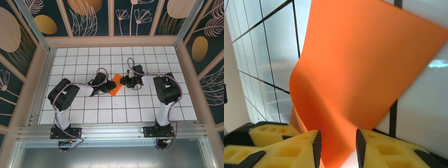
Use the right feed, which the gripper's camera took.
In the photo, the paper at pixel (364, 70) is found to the right of the gripper.
